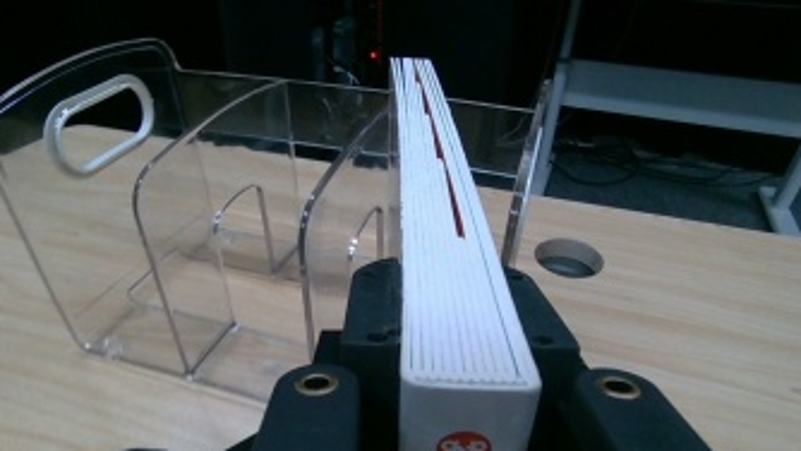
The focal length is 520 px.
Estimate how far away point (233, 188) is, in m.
0.296
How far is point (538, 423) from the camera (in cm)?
7.9
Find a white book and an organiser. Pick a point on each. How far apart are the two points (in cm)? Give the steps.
White book: at (468, 368), depth ~ 6.9 cm
Organiser: at (195, 183), depth ~ 26.2 cm
Offset across the image ~ 12.7 cm
Depth offset = 26.2 - 6.9 = 19.3 cm
Total distance = sqrt(offset across the image**2 + depth offset**2) = sqrt(12.7**2 + 19.3**2) = 23.1 cm
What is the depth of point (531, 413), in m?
0.069
